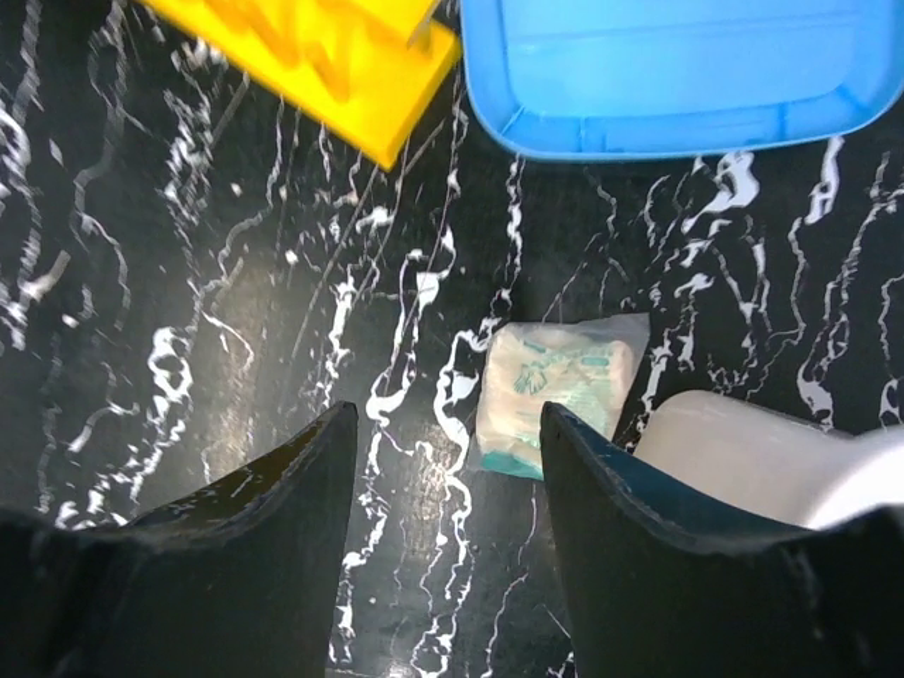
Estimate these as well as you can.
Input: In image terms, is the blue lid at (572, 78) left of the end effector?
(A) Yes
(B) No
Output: B
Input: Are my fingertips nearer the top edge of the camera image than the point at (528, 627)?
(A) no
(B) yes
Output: B
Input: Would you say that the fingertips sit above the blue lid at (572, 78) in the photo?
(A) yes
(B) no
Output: B
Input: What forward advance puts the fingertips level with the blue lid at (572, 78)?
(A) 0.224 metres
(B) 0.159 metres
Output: A
